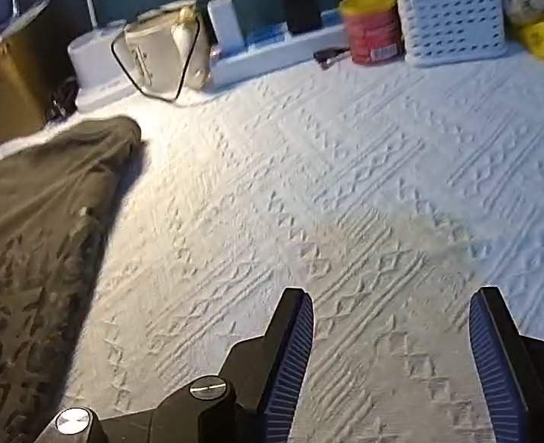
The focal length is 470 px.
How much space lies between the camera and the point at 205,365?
25.9 centimetres

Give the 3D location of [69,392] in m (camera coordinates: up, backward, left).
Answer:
(-0.109, -0.278, 0.137)

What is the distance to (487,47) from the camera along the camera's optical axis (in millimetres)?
381

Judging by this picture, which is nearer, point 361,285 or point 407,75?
point 361,285

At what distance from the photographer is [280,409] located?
3.46 inches

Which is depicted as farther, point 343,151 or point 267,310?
point 343,151

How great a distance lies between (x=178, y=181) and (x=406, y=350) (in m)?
0.244

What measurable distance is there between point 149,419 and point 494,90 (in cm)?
36.4

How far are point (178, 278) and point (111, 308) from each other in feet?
0.178

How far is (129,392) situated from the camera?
0.263 m

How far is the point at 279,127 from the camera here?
0.409 metres

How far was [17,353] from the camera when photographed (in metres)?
0.286

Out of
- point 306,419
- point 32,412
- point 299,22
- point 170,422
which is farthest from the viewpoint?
point 299,22

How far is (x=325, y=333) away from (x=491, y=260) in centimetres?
9.9

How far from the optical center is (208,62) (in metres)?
0.498

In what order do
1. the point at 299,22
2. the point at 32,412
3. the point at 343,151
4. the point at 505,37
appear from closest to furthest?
the point at 32,412 < the point at 343,151 < the point at 505,37 < the point at 299,22

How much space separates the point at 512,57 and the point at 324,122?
0.605ft

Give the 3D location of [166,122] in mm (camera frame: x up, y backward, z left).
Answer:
(100, -485, 113)

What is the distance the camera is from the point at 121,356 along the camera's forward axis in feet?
0.930

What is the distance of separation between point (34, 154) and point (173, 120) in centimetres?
15.8

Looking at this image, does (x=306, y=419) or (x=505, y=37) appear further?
(x=505, y=37)

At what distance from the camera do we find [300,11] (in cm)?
46.4

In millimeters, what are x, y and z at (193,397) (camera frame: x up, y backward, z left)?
(-32, -83, 15)
